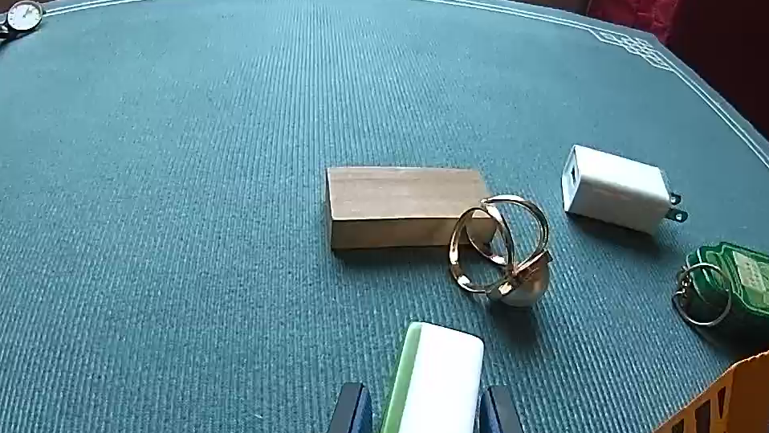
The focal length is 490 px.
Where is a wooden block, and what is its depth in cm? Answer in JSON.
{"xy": [378, 205], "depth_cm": 16.2}
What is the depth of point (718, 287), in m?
0.16
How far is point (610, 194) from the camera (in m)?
0.19
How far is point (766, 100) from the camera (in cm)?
50.0
